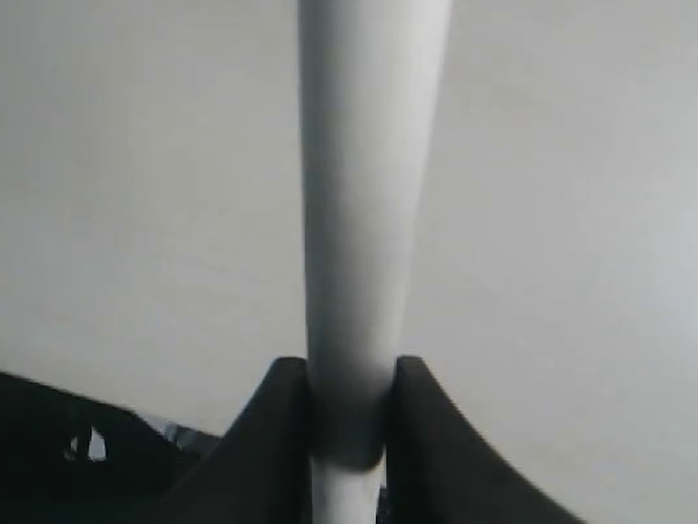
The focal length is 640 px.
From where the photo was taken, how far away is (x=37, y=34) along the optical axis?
0.194 meters

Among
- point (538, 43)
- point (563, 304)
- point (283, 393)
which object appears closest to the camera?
point (283, 393)

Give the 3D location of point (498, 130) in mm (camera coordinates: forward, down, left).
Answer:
(212, -43, -49)

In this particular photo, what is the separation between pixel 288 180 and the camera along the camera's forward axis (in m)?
0.220

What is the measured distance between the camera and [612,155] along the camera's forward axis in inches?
8.54

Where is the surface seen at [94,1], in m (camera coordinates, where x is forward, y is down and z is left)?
(0.189, -0.077, 0.076)

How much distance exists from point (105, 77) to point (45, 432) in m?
0.152

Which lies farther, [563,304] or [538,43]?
[563,304]

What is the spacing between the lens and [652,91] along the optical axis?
0.678 ft

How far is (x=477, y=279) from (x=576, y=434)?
8.6 centimetres

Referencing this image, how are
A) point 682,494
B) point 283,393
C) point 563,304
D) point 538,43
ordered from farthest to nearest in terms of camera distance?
1. point 682,494
2. point 563,304
3. point 538,43
4. point 283,393

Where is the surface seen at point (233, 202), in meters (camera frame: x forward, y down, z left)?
(0.224, -0.021, 0.040)

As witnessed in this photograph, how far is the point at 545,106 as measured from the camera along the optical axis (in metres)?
0.208

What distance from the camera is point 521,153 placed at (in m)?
0.216

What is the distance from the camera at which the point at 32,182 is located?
8.60 inches

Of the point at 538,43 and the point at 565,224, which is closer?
the point at 538,43

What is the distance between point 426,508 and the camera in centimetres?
7.7

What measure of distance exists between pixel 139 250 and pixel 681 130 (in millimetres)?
190

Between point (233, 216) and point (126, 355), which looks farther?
point (126, 355)

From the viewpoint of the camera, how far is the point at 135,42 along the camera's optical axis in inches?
7.71

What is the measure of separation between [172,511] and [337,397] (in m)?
0.037

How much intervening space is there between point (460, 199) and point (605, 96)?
0.185ft

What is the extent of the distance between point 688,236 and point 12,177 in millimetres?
235
